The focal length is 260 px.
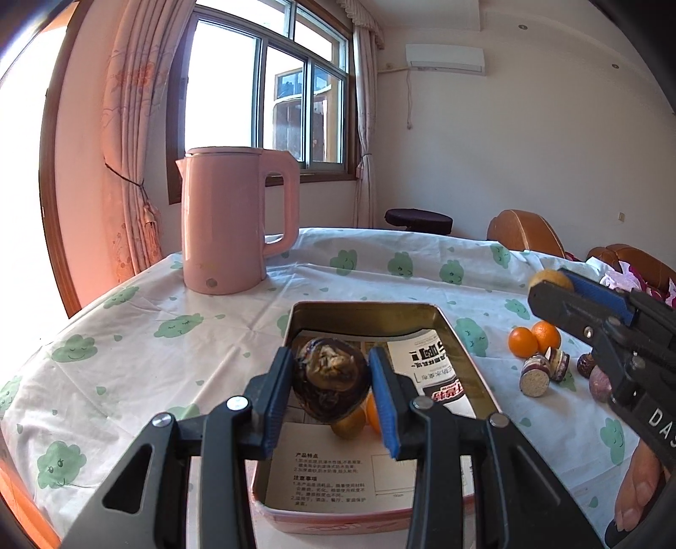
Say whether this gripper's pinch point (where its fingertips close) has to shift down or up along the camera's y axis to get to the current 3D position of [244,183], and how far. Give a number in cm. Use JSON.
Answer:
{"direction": "up", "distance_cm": 18.1}

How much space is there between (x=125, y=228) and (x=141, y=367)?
0.716 meters

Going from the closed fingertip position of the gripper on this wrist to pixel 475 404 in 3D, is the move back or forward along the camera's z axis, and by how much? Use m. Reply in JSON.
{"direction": "forward", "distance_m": 0.030}

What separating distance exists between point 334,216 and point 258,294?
183.8 cm

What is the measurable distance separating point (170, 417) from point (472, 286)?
0.451m

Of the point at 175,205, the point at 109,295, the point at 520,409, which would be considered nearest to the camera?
the point at 520,409

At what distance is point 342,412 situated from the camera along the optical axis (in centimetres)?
10.5

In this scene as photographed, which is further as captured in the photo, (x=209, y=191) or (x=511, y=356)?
(x=209, y=191)

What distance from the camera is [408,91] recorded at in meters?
1.932

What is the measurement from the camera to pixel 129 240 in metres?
0.659

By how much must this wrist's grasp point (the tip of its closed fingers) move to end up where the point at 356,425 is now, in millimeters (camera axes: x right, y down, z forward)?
(18, 57, 26)

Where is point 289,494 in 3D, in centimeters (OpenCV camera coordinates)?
(-2.5, 12.6, 12.0)

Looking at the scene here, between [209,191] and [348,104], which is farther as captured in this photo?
[348,104]

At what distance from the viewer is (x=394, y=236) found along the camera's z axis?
17.79 inches

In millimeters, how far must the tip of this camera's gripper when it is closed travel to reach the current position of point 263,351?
140

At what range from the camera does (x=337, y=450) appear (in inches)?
6.08

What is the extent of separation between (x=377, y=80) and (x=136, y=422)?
2.992 m

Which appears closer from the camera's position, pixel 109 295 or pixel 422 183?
pixel 109 295

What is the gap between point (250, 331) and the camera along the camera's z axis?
279mm

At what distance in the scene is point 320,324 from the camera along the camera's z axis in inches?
10.53

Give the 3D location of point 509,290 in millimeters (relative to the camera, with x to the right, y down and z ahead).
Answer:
(322, 2, 385)

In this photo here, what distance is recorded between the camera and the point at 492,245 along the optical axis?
0.431m

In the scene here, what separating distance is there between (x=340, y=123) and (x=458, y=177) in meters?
1.218

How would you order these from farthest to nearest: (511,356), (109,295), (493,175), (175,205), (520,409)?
(493,175) > (175,205) > (109,295) > (511,356) > (520,409)

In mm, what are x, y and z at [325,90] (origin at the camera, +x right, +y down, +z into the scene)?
(-46, -1687, 1722)

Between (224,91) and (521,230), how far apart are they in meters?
1.785

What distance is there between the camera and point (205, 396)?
188 mm
